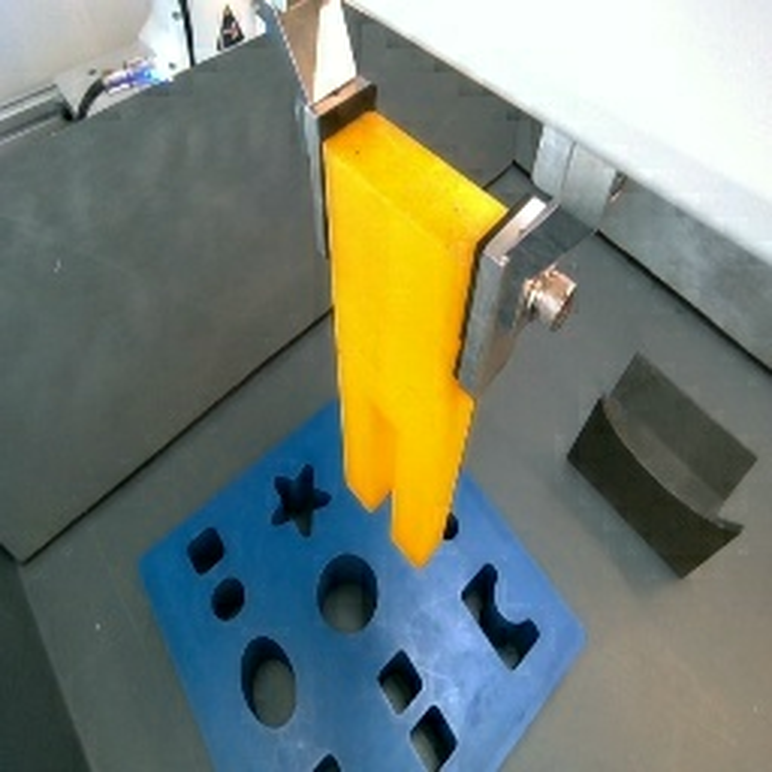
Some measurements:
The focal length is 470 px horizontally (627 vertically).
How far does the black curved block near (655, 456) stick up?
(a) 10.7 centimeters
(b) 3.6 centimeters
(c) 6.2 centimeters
c
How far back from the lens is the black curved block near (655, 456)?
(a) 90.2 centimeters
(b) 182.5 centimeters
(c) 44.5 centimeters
c
